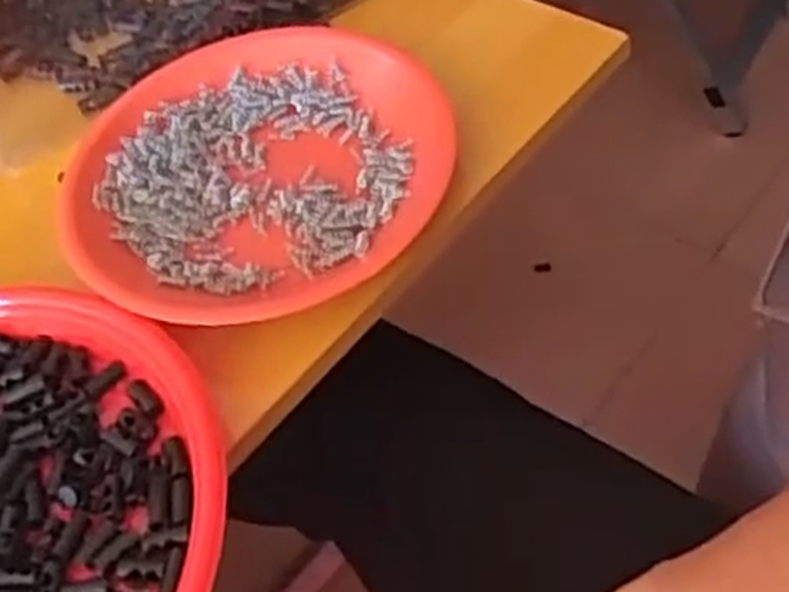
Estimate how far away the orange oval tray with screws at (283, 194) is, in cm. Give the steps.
Endpoints: (62, 177), (453, 177)
True size ≈ 20.4 cm
Size in the image = 453 - 62 = 391 px
Focal length ≈ 1000 px
Distance = focal length * true size / size in the image = 1000 * 20.4 / 391 = 52.2 cm
